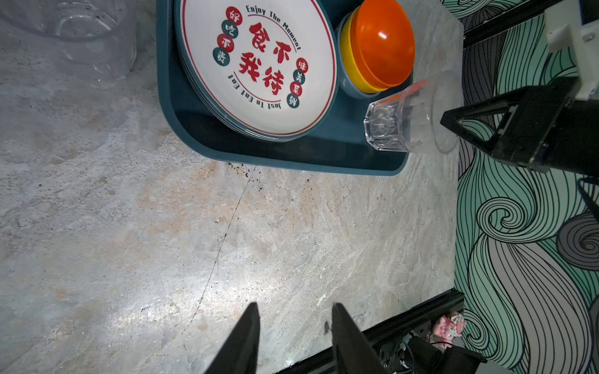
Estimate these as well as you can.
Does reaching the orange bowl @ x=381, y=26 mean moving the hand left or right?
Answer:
right
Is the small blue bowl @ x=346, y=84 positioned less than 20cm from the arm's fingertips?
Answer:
no
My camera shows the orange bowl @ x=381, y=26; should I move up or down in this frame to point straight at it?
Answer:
up
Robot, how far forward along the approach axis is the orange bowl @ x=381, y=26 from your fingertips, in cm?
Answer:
30.9
